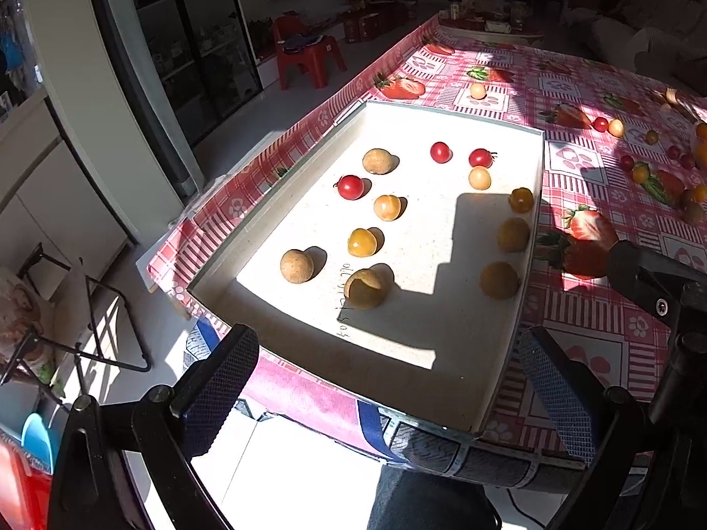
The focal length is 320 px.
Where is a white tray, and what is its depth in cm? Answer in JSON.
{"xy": [428, 354], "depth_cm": 18.1}
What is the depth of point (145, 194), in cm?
102.6
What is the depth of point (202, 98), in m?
1.505
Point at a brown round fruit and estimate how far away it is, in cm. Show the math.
Pixel: (295, 264)
Endpoints: (296, 249), (296, 283)
Span in pixels = 283 - 249 = 34 px
Real span ≈ 2.3 cm
Distance from the camera = focal length · real span / span in pixels = 320 · 2.3 / 34 = 21.6 cm
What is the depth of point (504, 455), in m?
0.135
